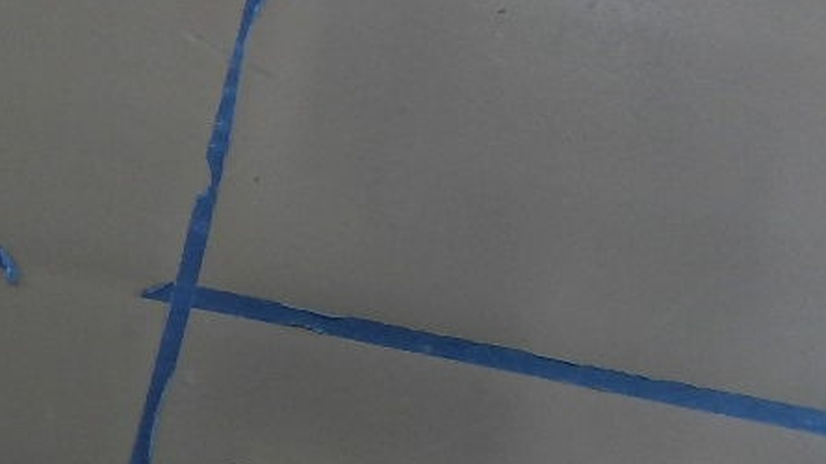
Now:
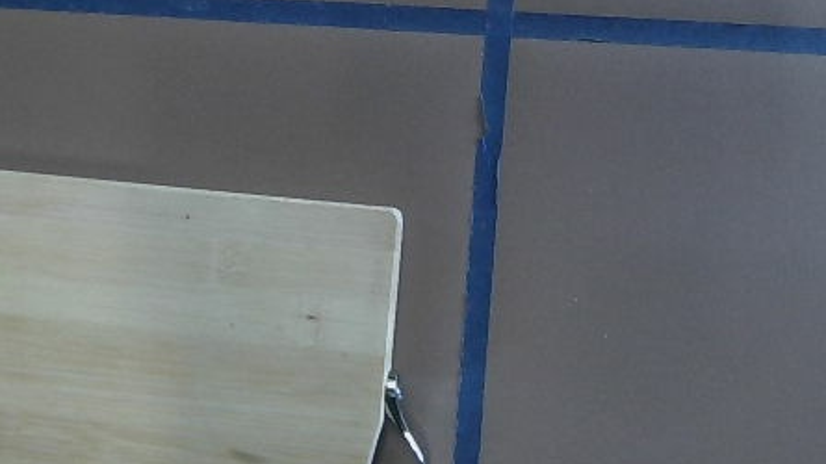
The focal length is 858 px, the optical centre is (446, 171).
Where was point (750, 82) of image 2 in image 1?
out of view
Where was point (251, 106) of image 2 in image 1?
out of view
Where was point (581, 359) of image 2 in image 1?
out of view
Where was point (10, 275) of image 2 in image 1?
out of view
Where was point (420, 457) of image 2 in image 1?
out of view
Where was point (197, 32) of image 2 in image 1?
[817, 446]
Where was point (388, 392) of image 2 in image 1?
out of view
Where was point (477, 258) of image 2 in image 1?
out of view
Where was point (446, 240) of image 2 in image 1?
out of view
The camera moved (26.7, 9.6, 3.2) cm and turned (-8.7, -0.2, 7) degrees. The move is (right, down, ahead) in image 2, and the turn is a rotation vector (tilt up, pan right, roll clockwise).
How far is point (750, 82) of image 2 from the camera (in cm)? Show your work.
In image 1: out of view, so can't triangulate
Estimated depth: about 32.7 cm
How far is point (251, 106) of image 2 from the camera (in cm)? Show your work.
In image 1: out of view, so can't triangulate
Estimated depth: about 34.1 cm
